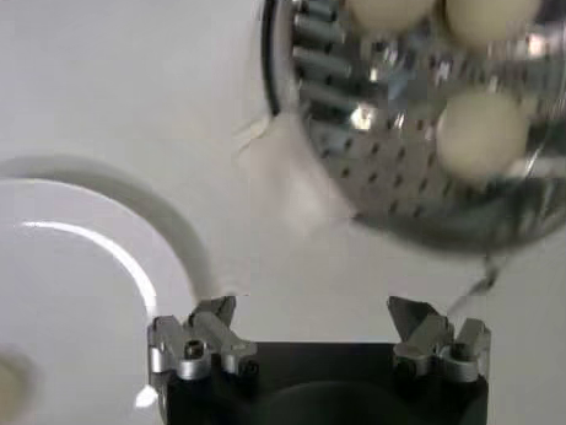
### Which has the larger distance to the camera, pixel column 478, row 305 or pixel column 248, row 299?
pixel column 478, row 305

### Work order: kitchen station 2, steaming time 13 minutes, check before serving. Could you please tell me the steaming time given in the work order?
13 minutes

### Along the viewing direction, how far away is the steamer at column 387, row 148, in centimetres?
33.8 cm

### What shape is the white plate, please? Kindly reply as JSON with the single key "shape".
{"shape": "round"}

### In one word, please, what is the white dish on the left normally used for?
Serving

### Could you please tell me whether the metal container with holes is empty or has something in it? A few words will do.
It has items in it

